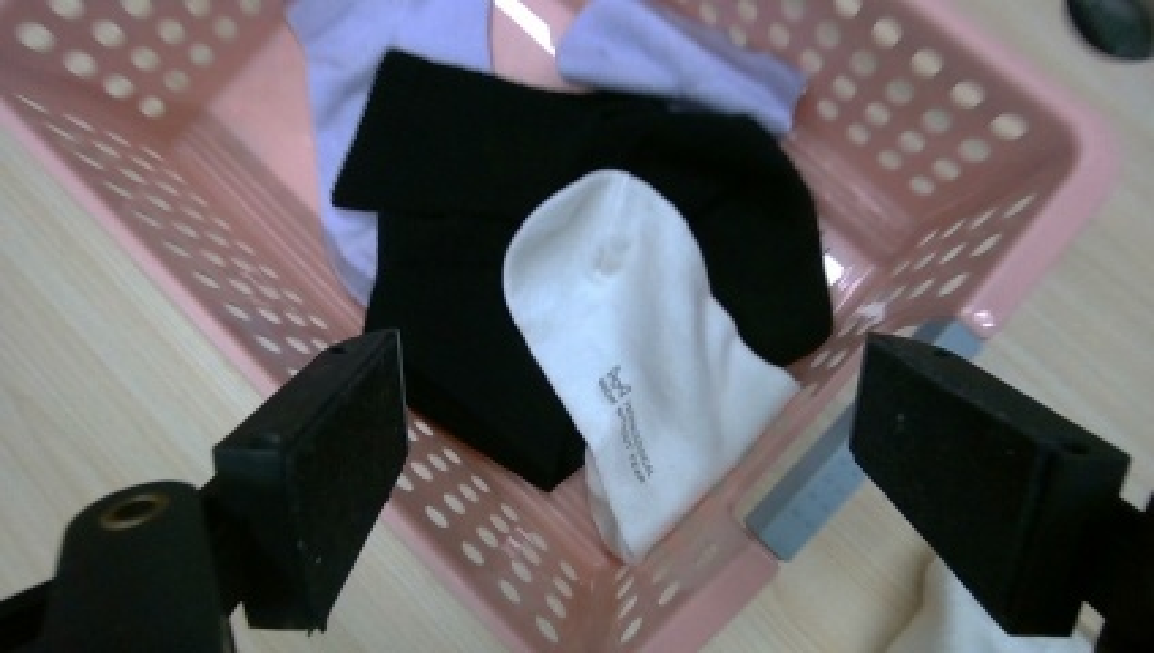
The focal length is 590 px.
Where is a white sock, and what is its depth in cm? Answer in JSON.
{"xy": [670, 395], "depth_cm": 19.8}
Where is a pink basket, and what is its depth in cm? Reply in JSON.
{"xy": [956, 156], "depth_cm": 19.5}
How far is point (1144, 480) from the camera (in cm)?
22.4
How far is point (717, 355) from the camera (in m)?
0.206
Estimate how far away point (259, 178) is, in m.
0.262
